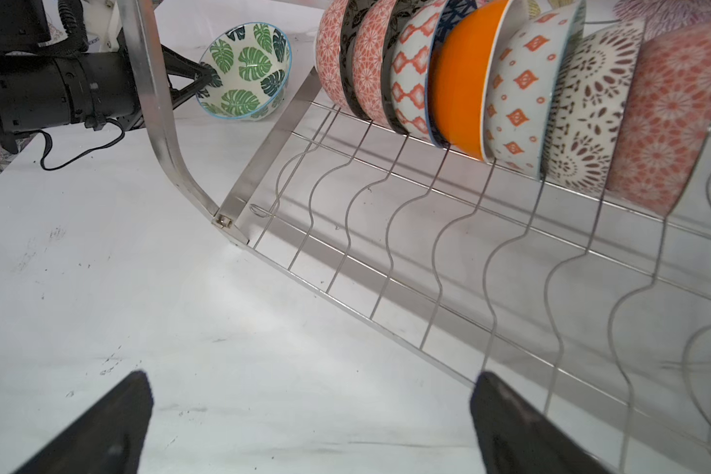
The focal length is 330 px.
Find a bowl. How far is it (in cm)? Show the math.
Pixel: (246, 57)
Opposite edges: (240, 119), (249, 23)
Apparent size = √((249 − 240)² + (119 − 23)²) = 96 px
Real size ≈ 11.4 cm
Distance = focal length × real size / apparent size = 330 × 11.4 / 96 = 39.2 cm
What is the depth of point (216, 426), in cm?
27.4
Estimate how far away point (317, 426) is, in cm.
25.9
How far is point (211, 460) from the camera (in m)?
0.264
